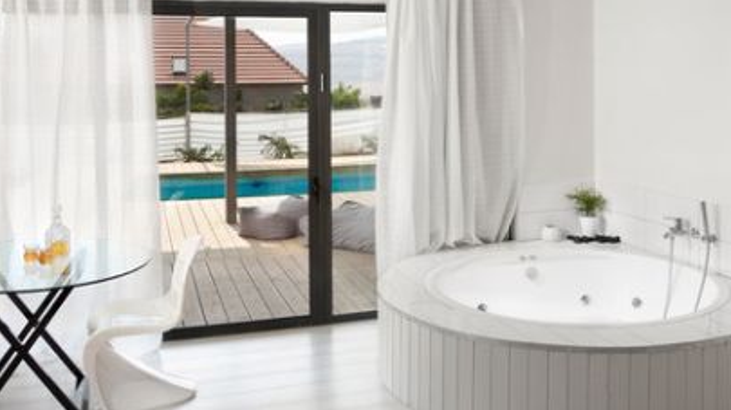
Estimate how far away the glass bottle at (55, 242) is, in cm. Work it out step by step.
Edges: (57, 204), (57, 272)
Physical size ≈ 30.7 cm
Size in pixels = 272 − 204 = 68 px
Focal length ≈ 860 px
Distance from the camera = focal length × physical size ÷ size in pixels = 860 × 30.7 ÷ 68 = 388.3 cm
